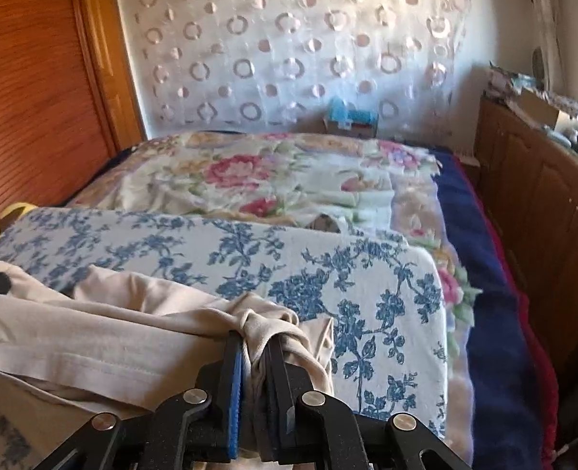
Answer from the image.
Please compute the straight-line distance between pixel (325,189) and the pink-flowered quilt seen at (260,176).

24.2 cm.

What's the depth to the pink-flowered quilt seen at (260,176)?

104.0 cm.

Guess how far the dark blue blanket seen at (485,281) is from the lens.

59.1 cm.

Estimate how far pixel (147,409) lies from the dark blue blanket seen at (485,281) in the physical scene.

72.7 cm.

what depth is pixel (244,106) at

193.1 cm.

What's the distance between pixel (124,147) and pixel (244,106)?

92.6 cm.

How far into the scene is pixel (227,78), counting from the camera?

181.5 cm.

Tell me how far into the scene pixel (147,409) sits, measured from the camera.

10.3 cm.

